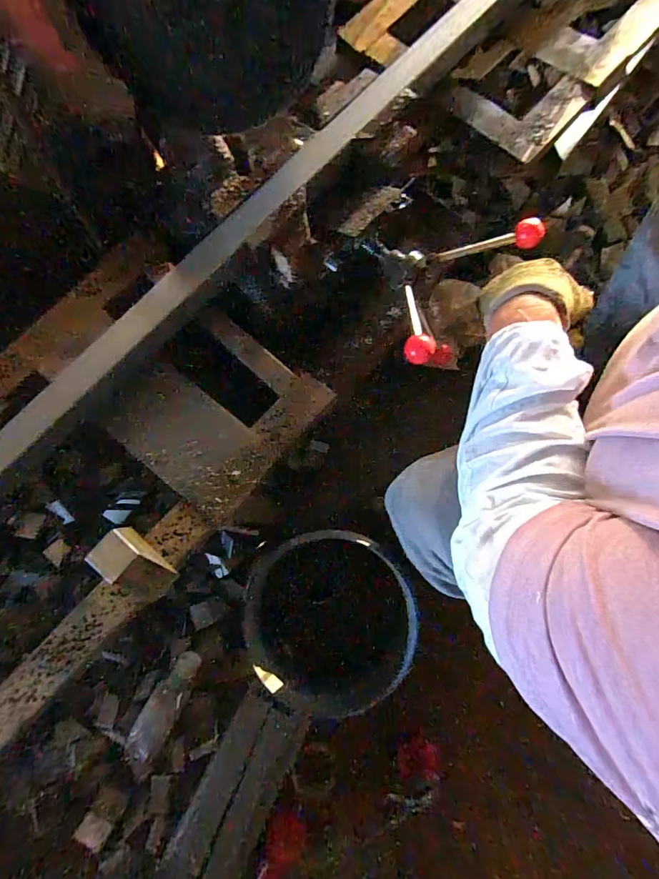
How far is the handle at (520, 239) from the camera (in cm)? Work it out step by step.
Opposite edges: (526, 218), (418, 365)
Actual span ~ 22.7 cm
Span in pixels = sqrt((526 - 418)**2 + (365 - 218)**2) = 182 px
Focal length ~ 420 px
Depth = focal length * actual span / span in pixels = 420 * 22.7 / 182 = 52.4 cm
